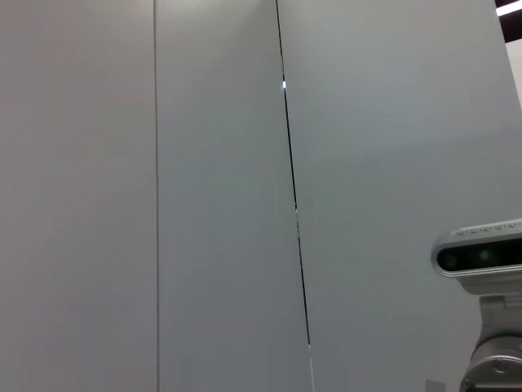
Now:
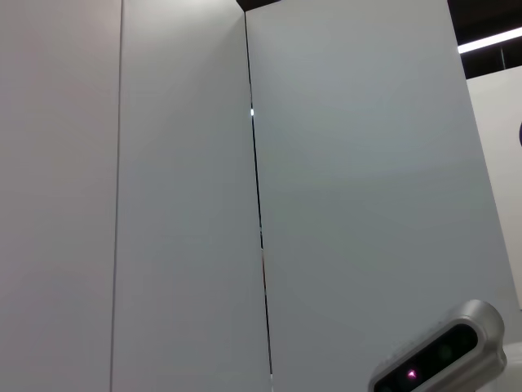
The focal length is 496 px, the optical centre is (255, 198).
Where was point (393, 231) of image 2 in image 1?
[430, 201]
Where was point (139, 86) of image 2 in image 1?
[174, 64]
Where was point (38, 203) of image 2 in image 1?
[86, 180]
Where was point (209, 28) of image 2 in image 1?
[240, 2]
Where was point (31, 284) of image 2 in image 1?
[83, 256]
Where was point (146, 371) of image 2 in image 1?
[191, 338]
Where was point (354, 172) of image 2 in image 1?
[389, 142]
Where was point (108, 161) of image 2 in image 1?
[148, 138]
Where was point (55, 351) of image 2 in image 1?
[107, 318]
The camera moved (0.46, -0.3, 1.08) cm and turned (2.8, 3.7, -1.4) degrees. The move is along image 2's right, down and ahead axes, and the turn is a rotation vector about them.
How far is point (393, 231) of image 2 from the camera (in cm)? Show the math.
Same point in image 1: (430, 201)
Lens distortion: small
Without the rotation = (430, 201) rotated by (-2.8, -3.7, 1.4) degrees = (395, 229)
Parallax in x = 395 - 393 = 2 px, too small to triangulate
Estimated depth ≈ 82.7 cm
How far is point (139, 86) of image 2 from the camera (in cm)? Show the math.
Same point in image 1: (174, 64)
Lens distortion: small
Without the rotation = (174, 64) rotated by (-2.8, -3.7, 1.4) degrees = (145, 86)
Parallax in x = 145 - 139 = 6 px, too small to triangulate
Estimated depth ≈ 63.1 cm
